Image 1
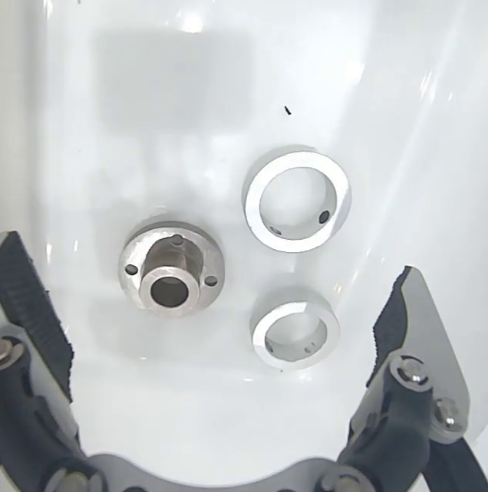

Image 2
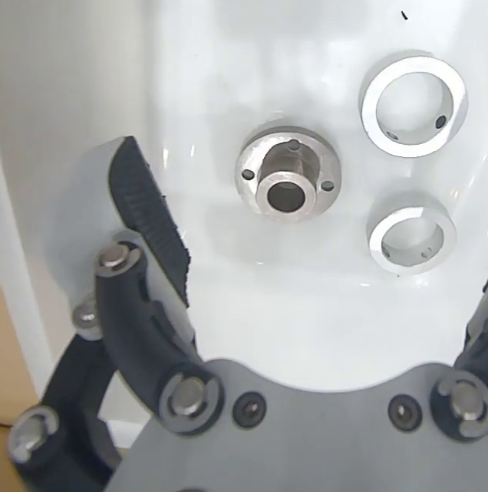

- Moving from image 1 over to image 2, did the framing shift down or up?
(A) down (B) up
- A
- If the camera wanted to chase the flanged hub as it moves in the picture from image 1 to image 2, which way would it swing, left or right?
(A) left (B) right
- B
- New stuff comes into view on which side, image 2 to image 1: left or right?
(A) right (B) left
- A
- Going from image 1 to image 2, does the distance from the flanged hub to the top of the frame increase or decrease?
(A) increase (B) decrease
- B
